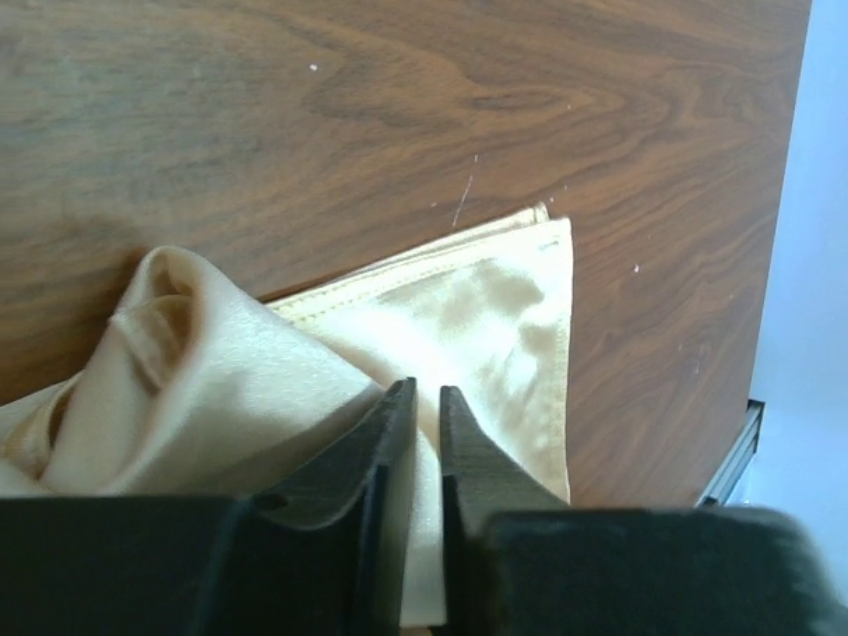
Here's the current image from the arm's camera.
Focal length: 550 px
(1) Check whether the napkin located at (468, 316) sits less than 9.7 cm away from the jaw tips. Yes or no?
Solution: yes
